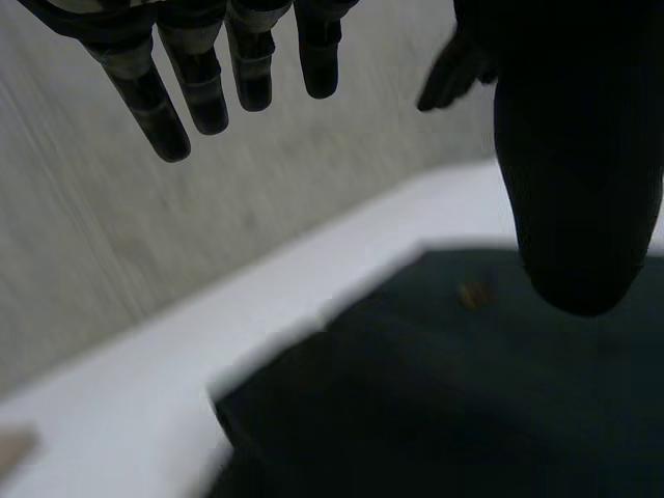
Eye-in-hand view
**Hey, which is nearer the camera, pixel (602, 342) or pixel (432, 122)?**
pixel (602, 342)

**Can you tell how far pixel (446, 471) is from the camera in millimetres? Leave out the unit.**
172

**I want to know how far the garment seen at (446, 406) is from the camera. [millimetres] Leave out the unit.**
205

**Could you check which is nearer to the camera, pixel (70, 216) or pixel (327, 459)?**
pixel (327, 459)

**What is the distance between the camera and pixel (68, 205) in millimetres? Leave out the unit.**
521

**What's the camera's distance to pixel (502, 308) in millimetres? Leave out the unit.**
270

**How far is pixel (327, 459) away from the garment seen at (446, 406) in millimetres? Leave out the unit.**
65

